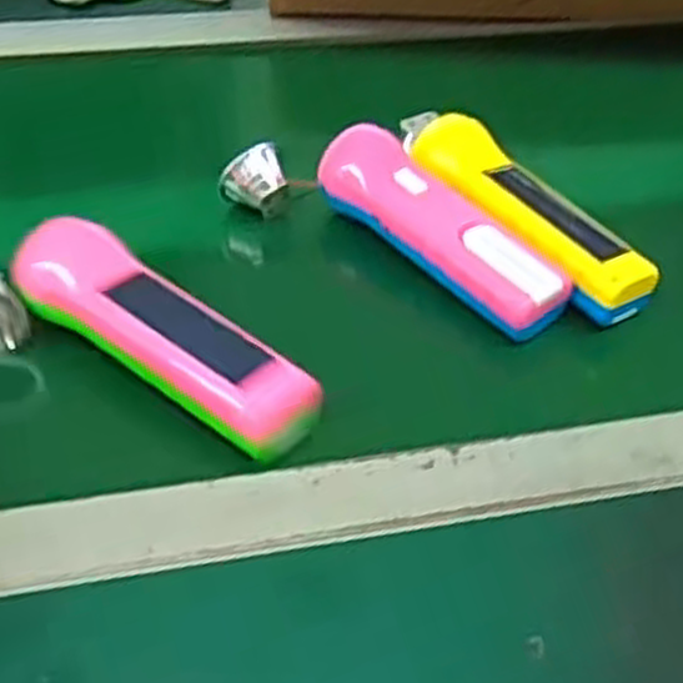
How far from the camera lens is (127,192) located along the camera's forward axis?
1023mm

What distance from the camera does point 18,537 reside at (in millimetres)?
425

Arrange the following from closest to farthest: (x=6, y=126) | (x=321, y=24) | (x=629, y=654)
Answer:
(x=629, y=654) → (x=321, y=24) → (x=6, y=126)

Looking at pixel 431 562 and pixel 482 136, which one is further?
pixel 482 136

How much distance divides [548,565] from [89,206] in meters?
0.726

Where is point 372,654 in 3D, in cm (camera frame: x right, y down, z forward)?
(1.2, 11.9, 38.3)

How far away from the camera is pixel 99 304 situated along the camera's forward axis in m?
0.475

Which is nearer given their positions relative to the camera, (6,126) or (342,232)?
(342,232)

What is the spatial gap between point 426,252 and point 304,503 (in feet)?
0.539

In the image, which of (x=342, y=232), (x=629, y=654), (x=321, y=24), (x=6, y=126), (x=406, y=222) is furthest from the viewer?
(x=6, y=126)

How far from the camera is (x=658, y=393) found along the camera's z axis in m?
0.583

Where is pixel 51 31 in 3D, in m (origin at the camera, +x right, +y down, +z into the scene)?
(-0.212, -0.228, 0.751)

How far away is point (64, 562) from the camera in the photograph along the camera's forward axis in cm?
41.7

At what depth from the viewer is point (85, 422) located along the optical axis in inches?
20.90

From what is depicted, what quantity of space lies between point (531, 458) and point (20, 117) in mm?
692

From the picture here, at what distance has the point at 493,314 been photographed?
51.0cm

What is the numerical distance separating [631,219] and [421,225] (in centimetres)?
20.6

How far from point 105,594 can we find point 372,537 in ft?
0.359

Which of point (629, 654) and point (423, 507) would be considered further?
point (423, 507)

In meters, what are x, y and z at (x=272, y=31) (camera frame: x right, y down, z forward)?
(-0.051, -0.232, 0.757)

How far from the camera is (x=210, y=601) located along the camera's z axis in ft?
1.322

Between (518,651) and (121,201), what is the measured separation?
750mm

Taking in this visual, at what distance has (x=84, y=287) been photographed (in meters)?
0.478
